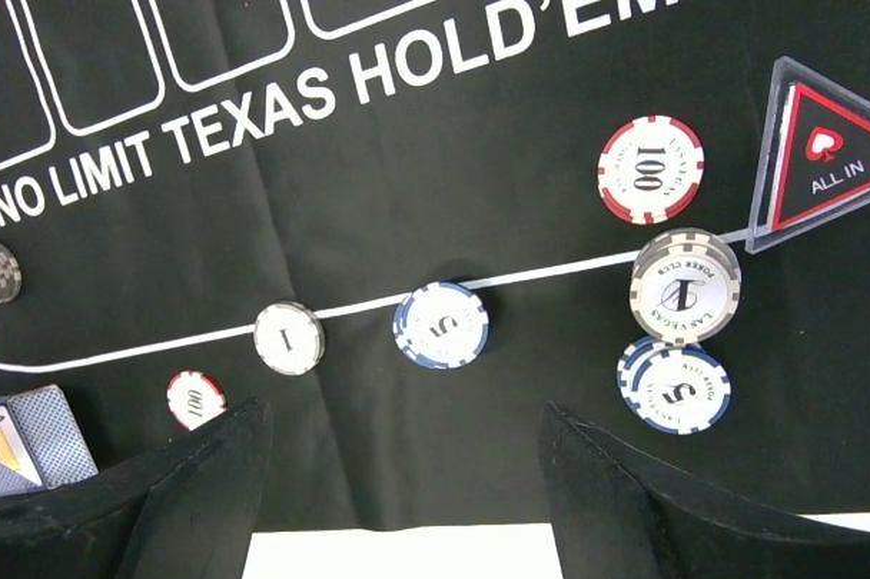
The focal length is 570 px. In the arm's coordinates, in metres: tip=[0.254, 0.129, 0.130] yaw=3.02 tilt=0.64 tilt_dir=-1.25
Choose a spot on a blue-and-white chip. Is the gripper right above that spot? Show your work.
Blue-and-white chip: pixel (441, 320)
Where the gripper would land: (482, 315)
Error right in the image ≈ -0.019 m
Error up in the image ≈ -0.004 m
Image right, in the arm's axes = (cos(yaw), sin(yaw)) = (cos(3.02), sin(3.02)) = (-0.993, 0.121)
Image up, in the arm's axes = (-sin(yaw), cos(yaw)) = (-0.121, -0.993)
Move = error right × image right + error up × image up = -0.019 × (-0.993, 0.121) + (-0.004) × (-0.121, -0.993) = (0.019, 0.002) m
Goal = tip + move = (0.254, 0.129) + (0.019, 0.002) = (0.273, 0.131) m
Distance to move = √(0.019² + 0.002²) = 0.019 m
Lined up (within 0.02 m)? 0.019 < 0.02, so yes
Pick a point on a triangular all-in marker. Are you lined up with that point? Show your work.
Triangular all-in marker: pixel (816, 167)
Where the gripper would land: (482, 315)
Error right in the image ≈ 0.120 m
Error up in the image ≈ 0.063 m
Image right, in the arm's axes = (cos(yaw), sin(yaw)) = (cos(3.02), sin(3.02)) = (-0.993, 0.121)
Image up, in the arm's axes = (-sin(yaw), cos(yaw)) = (-0.121, -0.993)
Move = error right × image right + error up × image up = 0.120 × (-0.993, 0.121) + 0.063 × (-0.121, -0.993) = (-0.127, -0.048) m
Goal = tip + move = (0.254, 0.129) + (-0.127, -0.048) = (0.127, 0.081) m
Distance to move = √((-0.127)² + (-0.048)²) = 0.136 m
Lined up (within 0.02 m)? 0.136 ≥ 0.02, so no
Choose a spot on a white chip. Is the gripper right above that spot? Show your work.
White chip: pixel (289, 336)
Where the gripper would land: (482, 315)
Error right in the image ≈ -0.106 m
Error up in the image ≈ -0.024 m
Image right, in the arm's axes = (cos(yaw), sin(yaw)) = (cos(3.02), sin(3.02)) = (-0.993, 0.121)
Image up, in the arm's axes = (-sin(yaw), cos(yaw)) = (-0.121, -0.993)
Move = error right × image right + error up × image up = -0.106 × (-0.993, 0.121) + (-0.024) × (-0.121, -0.993) = (0.108, 0.011) m
Goal = tip + move = (0.254, 0.129) + (0.108, 0.011) = (0.362, 0.140) m
Distance to move = √(0.108² + 0.011²) = 0.109 m
Lined up (within 0.02 m)? 0.109 ≥ 0.02, so no
